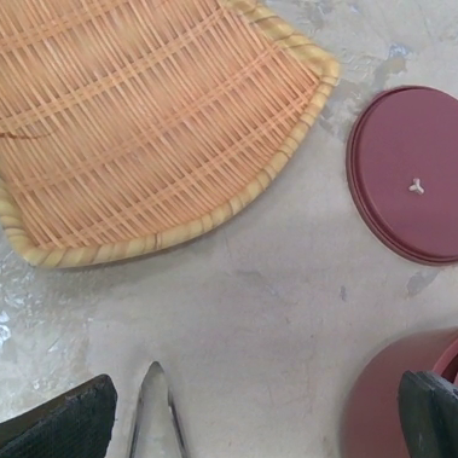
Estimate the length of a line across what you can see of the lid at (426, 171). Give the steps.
Actual size ≈ 14.2 cm
Opposite edges: (426, 87), (426, 262)
Size in the image = 262 - 87 = 175 px
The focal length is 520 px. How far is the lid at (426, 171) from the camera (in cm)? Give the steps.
Distance from the camera = focal length * actual size / size in the image = 520 * 14.2 / 175 = 42.2 cm
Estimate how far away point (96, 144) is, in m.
0.315
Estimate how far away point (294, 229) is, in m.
0.364
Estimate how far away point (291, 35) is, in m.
0.344
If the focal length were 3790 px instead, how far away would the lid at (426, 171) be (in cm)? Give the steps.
Distance from the camera = focal length * actual size / size in the image = 3790 * 14.2 / 175 = 307.5 cm
